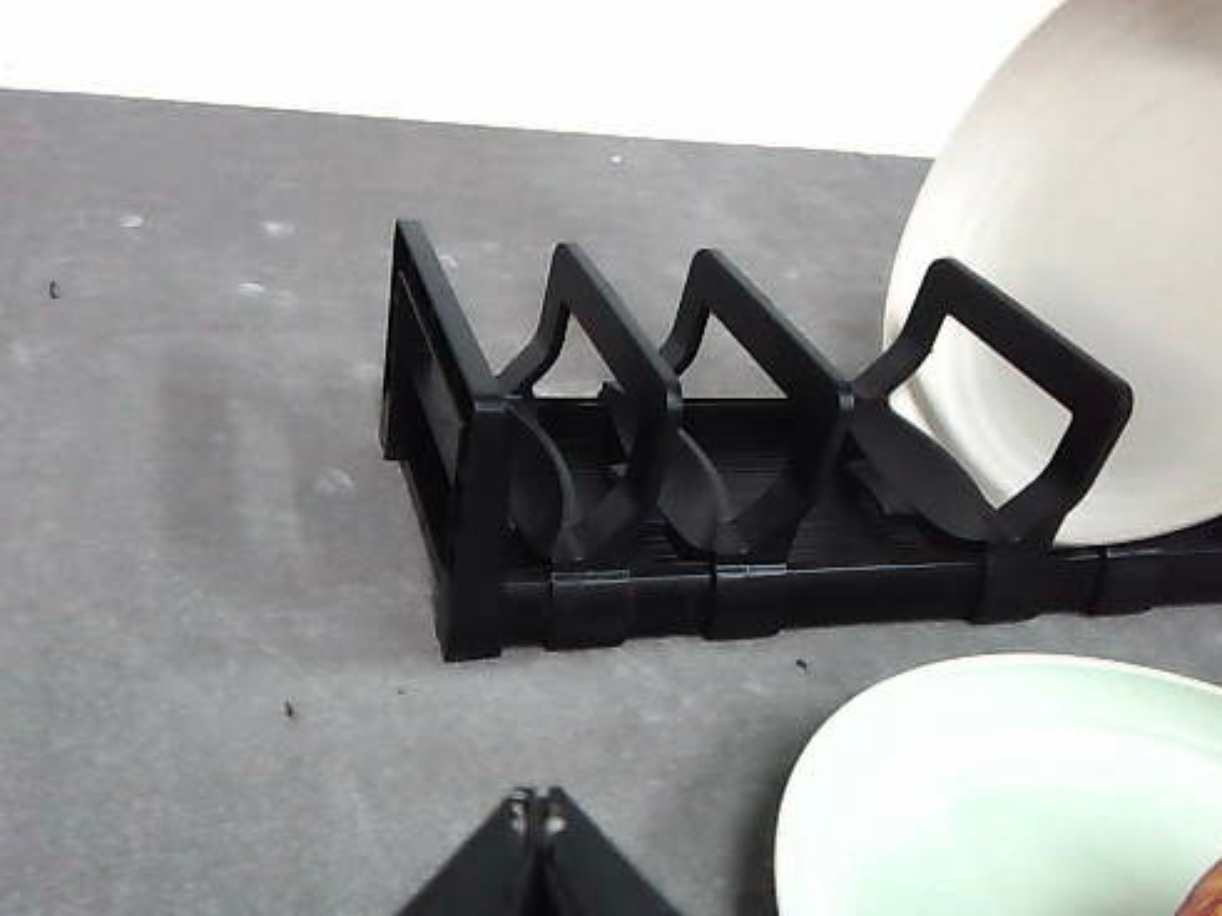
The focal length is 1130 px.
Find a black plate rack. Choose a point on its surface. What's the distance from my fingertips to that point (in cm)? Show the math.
Where the fingertips would meet: at (535, 827), depth: about 13.3 cm
Black plate rack: at (625, 511), depth: about 31.2 cm
Ahead = object depth - fingertip depth = 31.2 - 13.3 = 17.9 cm
Right of the fingertips: about 2.5 cm
Down from the fingertips: about -5.1 cm
Total distance = sqrt(ahead^2 + right^2 + down^2) = sqrt(17.9^2 + 2.5^2 + (-5.1)^2) = 18.8 cm
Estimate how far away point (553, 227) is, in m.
0.59
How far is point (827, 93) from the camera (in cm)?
77.5
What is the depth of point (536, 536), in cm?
32.3
